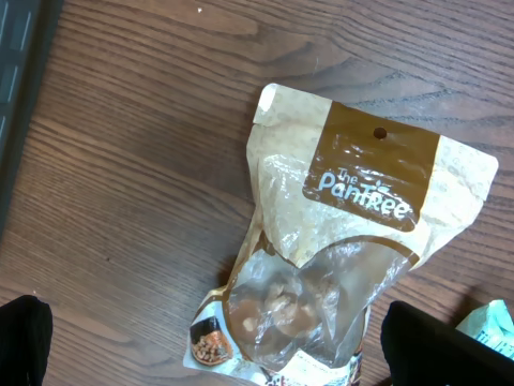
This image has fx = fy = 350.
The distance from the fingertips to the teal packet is 0.23 m.
